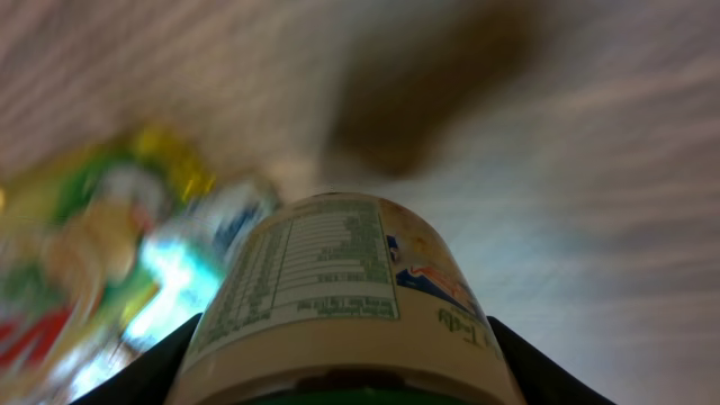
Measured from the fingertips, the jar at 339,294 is 3.6 centimeters away.
